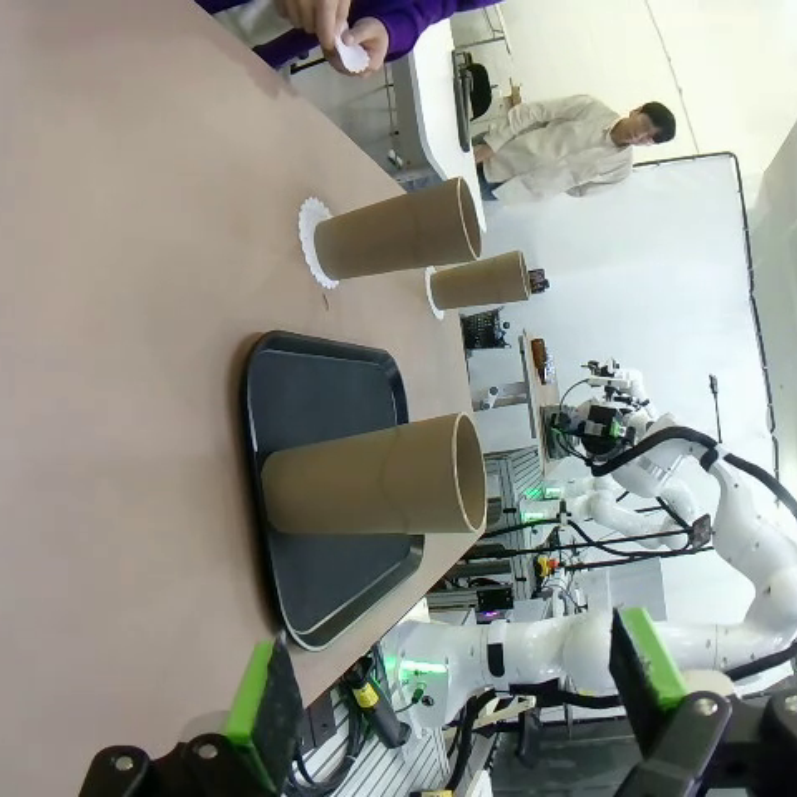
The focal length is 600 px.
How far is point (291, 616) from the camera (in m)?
0.441
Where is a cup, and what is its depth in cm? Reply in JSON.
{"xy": [409, 477], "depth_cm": 38.5}
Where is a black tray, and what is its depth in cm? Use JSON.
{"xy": [309, 389], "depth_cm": 53.5}
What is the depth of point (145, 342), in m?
0.333
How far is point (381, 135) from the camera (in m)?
3.119
